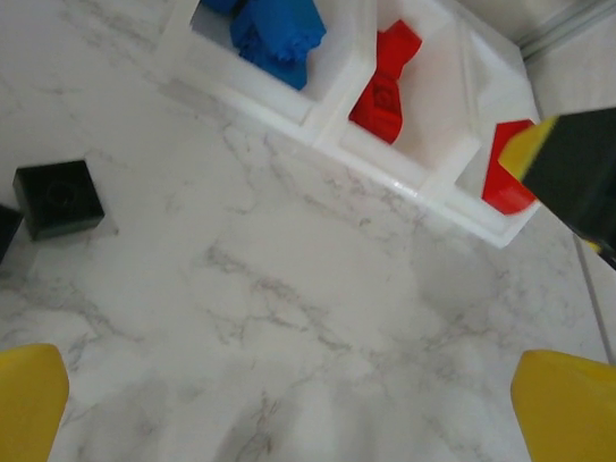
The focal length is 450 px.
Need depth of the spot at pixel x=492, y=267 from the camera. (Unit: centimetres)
approximately 47.7 centimeters
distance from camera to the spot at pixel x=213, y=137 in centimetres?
approximately 30.1 centimeters
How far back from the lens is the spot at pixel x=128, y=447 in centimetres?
approximately 21.0 centimeters
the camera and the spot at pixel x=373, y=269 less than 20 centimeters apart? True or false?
false
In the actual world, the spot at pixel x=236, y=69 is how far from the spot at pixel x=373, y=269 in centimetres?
approximately 18.4 centimeters
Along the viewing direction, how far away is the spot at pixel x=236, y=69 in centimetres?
approximately 27.6 centimeters
